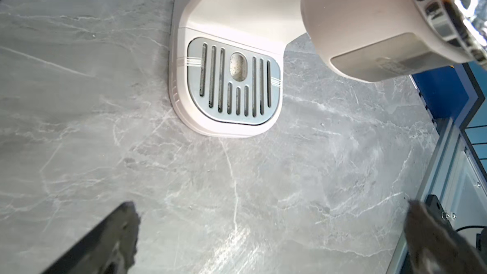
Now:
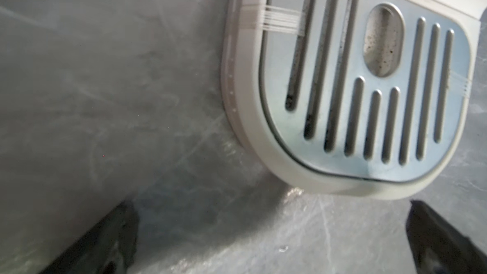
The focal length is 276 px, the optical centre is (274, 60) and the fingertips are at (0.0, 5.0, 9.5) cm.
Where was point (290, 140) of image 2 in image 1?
[203, 108]
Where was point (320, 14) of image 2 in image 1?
[209, 58]
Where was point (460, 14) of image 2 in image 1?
[272, 53]
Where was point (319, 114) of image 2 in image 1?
[214, 97]
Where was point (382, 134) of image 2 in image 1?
[243, 104]
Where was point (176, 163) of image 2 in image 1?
[152, 132]
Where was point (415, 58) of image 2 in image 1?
[254, 73]
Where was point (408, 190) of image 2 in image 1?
[260, 128]
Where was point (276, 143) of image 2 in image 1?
[197, 109]
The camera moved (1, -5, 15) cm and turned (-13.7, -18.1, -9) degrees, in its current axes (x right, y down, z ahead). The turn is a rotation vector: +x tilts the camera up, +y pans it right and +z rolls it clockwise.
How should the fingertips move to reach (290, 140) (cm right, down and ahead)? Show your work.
In image 1: (203, 108)
Lens distortion: small
With the camera's turn undone = (203, 108) rotated by (13.7, 18.1, 9) degrees = (291, 36)
Shift in y = 36 - 140 = -104 px
Pixels from centre = 36 - 60 = -24 px
Depth = (focal length · move down - pixels from centre · move ahead) / shift = (276 · (-5) - (-24) · 15) / (-104) = (-1380 - (-360)) / (-104) = -1020 / (-104) = 9.8 cm
Right of the camera = (x - centre x) · depth / focal length = (290 - 274) · 9.8 / 276 = 0.6 cm
Down from the camera = (y - centre y) · depth / focal length = (140 - 60) · 9.8 / 276 = 2.8 cm
Offset = (right, down, depth) - fingertips = (0.6, 2.8, 9.8) - (0.0, 5.0, 9.5) = (0.6, -2.2, 0.3) cm
Between the fingers? no
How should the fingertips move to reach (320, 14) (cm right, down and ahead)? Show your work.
In image 1: (209, 58)
Lens distortion: small, but non-square pixels can throw off triangulation
Estimated depth ≈ 10.4 cm
Right of the camera = (x - centre x) · depth / focal length = (320 - 274) · 10.4 / 276 = 1.7 cm
Down from the camera = (y - centre y) · depth / focal length = (14 - 60) · 10.4 / 276 = -1.7 cm
Offset = (right, down, depth) - fingertips = (1.7, -1.7, 10.4) - (0.0, 5.0, 9.5) = (1.7, -6.7, 0.9) cm
Between the fingers? no
